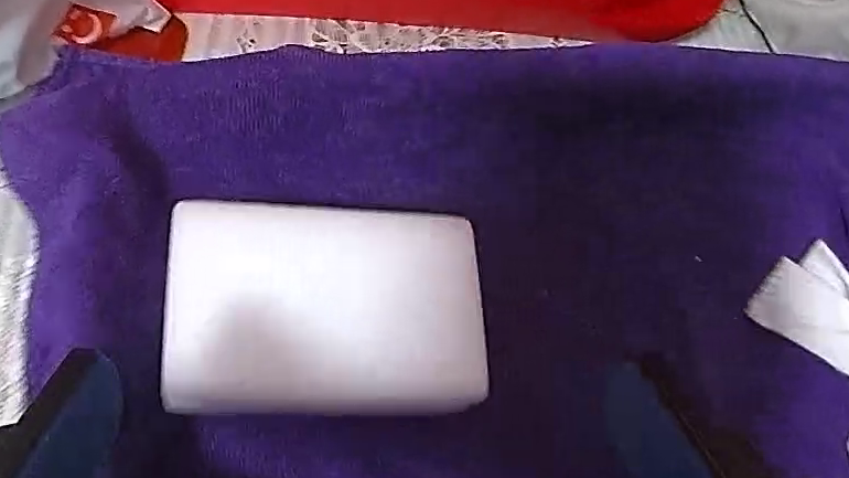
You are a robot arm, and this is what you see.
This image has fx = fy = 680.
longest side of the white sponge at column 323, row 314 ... 8.0 cm
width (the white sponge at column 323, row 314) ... 5.3 cm
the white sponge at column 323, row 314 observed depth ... 16.2 cm
